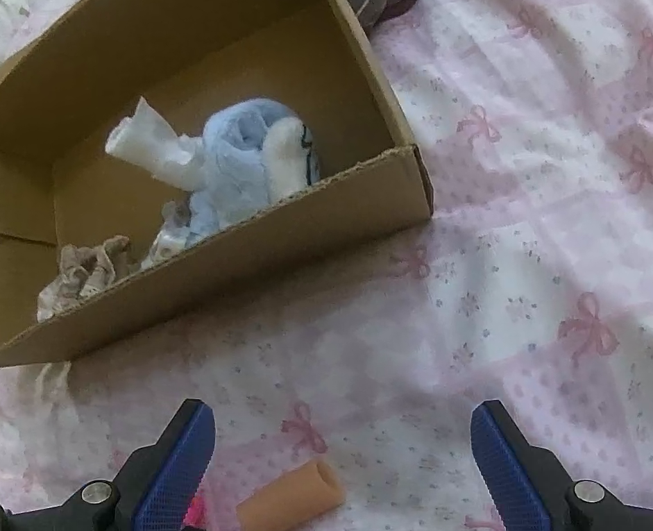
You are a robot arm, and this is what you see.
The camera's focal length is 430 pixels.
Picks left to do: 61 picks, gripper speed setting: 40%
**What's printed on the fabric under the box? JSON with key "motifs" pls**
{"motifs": ["pink bows", "small flowers", "dots"]}

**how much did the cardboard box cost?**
Can't tell from the photo.

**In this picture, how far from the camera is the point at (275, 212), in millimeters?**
136 mm.

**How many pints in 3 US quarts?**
6 pints

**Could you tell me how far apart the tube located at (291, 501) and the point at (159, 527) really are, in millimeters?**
106 mm.

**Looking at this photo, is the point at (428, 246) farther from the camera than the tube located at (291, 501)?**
Yes.

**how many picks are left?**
61 picks

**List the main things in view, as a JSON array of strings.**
["cardboard box", "light blue fluffy item", "white crumpled item", "beige crumpled item", "tan cylinder", "patterned fabric", "gripper fingers"]

